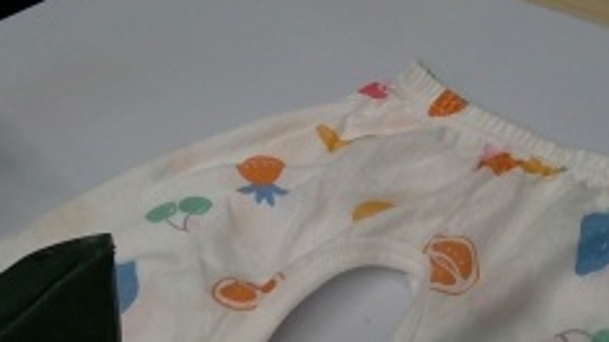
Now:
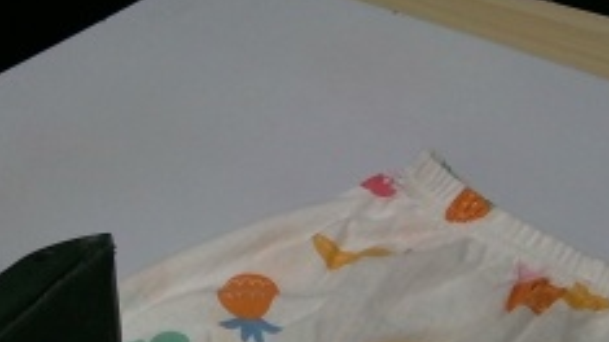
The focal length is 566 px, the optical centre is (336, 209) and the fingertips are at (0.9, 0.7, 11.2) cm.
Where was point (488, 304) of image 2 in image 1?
[459, 171]
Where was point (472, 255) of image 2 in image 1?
[449, 138]
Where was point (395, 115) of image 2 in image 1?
[389, 40]
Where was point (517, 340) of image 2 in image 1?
[479, 191]
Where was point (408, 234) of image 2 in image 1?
[396, 126]
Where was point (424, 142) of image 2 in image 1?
[413, 56]
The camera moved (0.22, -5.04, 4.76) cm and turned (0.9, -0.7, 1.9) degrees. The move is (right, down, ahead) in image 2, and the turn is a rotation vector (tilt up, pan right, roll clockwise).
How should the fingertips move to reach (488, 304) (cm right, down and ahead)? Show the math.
In image 1: (459, 171)
Lens distortion: small
Corrected for the turn = (459, 171) rotated by (-0.9, 0.7, -1.9) degrees = (465, 176)
Parallax in y = 176 - 304 = -128 px
Pixels from centre = 176 - 209 = -33 px
Depth = (focal length * move down - pixels from centre * move ahead) / parallax = (566 * (-5.04) - (-33) * 4.76) / (-128) = (-2852.64 - (-157.08)) / (-128) = -2695.56 / (-128) = 21.1 cm
Right of the camera = (x - centre x) * depth / focal length = (488 - 336) * 21.1 / 566 = 5.7 cm
Down from the camera = (y - centre y) * depth / focal length = (304 - 209) * 21.1 / 566 = 3.5 cm
Offset = (right, down, depth) - fingertips = (5.7, 3.5, 21.1) - (0.9, 0.7, 11.2) = (4.8, 2.8, 9.9) cm
Between the fingers? no
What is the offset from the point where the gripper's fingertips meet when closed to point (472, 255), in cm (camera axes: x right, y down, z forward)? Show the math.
In image 1: (449, 138)
Lens distortion: small
Corrected for the turn = (449, 138) rotated by (-0.9, 0.7, -1.9) degrees = (454, 143)
Parallax in y = 143 - 255 = -112 px
Pixels from centre = 143 - 209 = -66 px
Depth = (focal length * move down - pixels from centre * move ahead) / parallax = (566 * (-5.04) - (-66) * 4.76) / (-112) = (-2852.64 - (-314.16)) / (-112) = -2538.48 / (-112) = 22.7 cm
Right of the camera = (x - centre x) * depth / focal length = (472 - 336) * 22.7 / 566 = 5.5 cm
Down from the camera = (y - centre y) * depth / focal length = (255 - 209) * 22.7 / 566 = 1.8 cm
Offset = (right, down, depth) - fingertips = (5.5, 1.8, 22.7) - (0.9, 0.7, 11.2) = (4.6, 1.1, 11.5) cm
Between the fingers? no
